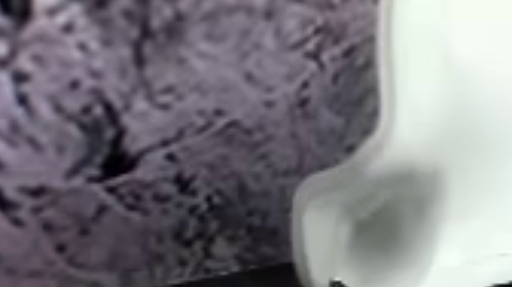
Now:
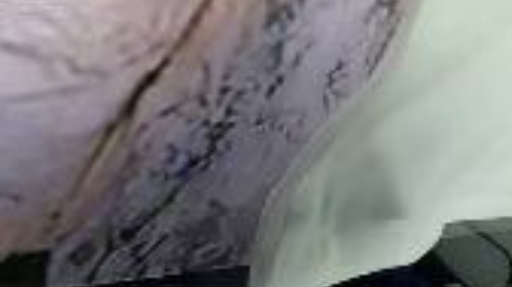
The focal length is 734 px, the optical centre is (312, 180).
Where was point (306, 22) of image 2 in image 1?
moved
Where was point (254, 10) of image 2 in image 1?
moved
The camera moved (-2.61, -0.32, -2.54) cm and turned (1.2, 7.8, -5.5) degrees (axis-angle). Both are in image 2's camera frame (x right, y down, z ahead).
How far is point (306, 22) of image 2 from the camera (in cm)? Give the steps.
Match in image 1: it moved, so can't triangulate
Estimated depth ~ 14.6 cm
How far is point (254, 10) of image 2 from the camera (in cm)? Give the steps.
Match in image 1: it moved, so can't triangulate
Estimated depth ~ 13.6 cm
